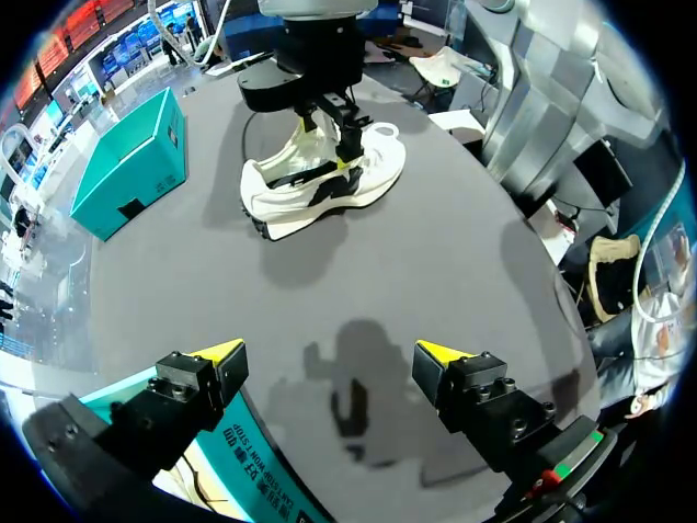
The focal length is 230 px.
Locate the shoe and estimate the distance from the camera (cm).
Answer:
(326, 185), 31.0 cm

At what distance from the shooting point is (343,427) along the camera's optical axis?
252mm

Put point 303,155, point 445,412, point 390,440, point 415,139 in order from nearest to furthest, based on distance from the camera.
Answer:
point 445,412 < point 390,440 < point 303,155 < point 415,139

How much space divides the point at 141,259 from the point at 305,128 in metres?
0.40

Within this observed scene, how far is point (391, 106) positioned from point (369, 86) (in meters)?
0.14

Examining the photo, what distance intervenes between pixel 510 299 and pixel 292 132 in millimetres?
553

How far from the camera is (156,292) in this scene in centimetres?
30.7

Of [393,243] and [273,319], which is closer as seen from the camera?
[273,319]

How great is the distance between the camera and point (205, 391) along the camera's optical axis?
0.201ft

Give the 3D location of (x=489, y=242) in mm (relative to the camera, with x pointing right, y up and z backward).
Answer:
(253, 33, -361)

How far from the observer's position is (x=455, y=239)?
361 millimetres

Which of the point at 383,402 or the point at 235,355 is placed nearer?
the point at 235,355

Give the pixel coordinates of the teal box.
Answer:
(124,170)

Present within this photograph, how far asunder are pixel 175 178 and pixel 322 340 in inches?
17.73

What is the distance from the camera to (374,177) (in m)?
0.35

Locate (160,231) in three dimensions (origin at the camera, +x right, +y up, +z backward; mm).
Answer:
(-378, 60, -352)

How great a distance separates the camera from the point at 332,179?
0.31 metres

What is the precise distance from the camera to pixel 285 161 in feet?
1.02

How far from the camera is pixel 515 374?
275 millimetres
